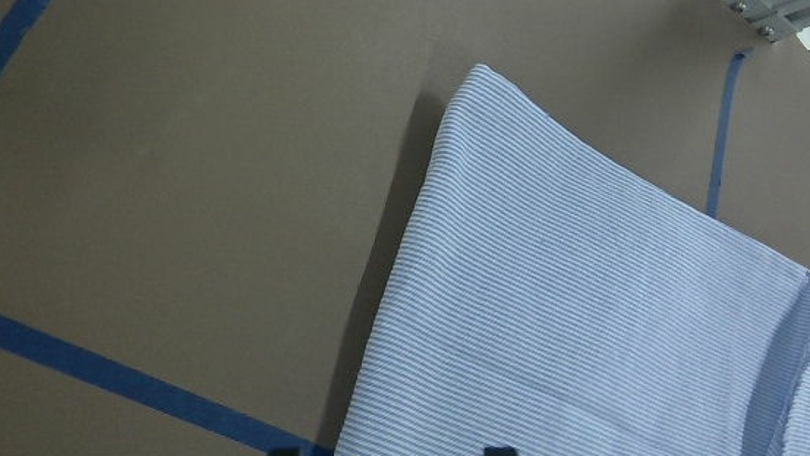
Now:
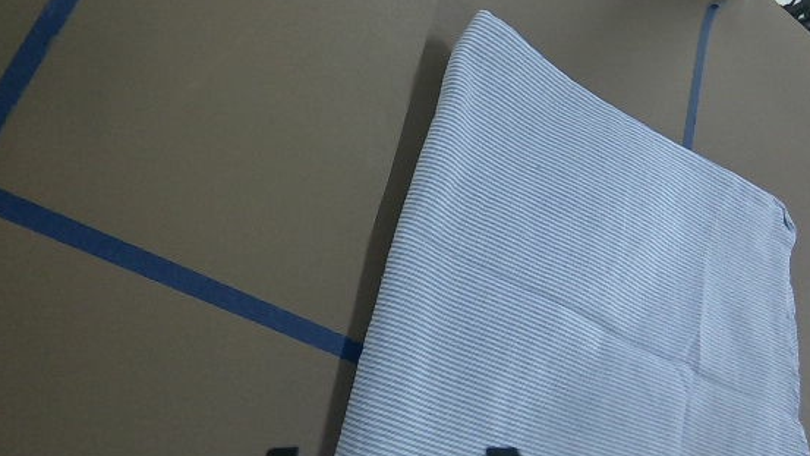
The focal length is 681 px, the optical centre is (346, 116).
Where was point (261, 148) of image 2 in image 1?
[220, 224]
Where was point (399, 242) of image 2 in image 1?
[378, 333]
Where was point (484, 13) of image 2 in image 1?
[481, 68]
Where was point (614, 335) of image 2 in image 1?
[629, 434]
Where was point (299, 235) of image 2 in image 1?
[262, 325]
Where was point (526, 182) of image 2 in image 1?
[529, 258]
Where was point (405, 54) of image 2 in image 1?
[392, 114]
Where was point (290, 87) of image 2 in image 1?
[258, 152]
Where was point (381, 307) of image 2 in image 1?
[355, 411]
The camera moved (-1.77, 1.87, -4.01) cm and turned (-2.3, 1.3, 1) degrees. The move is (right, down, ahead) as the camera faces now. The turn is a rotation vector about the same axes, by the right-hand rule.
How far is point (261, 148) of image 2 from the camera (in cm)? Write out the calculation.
Match in image 1: (220, 224)
Lens distortion: small
With the camera's turn undone = (220, 224) rotated by (2.3, -1.3, -1) degrees = (206, 199)
Shift in x = 206 - 261 = -55 px
Pixels from centre = 206 - 346 = -140 px
Depth = (focal length * move right - pixels from centre * move ahead) / shift = (681 * (-1.77) - (-140) * (-4.01)) / (-55) = (-1205.37 - 561.4) / (-55) = -1766.77 / (-55) = 32.1 cm
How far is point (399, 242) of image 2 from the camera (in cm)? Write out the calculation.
Match in image 1: (378, 333)
Lens distortion: small
With the camera's turn undone = (378, 333) rotated by (2.3, -1.3, -1) degrees = (366, 303)
Shift in y = 303 - 242 = 61 px
Pixels from centre = 303 - 116 = 187 px
Depth = (focal length * move down - pixels from centre * move ahead) / shift = (681 * 1.87 - 187 * (-4.01)) / 61 = (1273.47 - (-749.87)) / 61 = 2023.34 / 61 = 33.2 cm
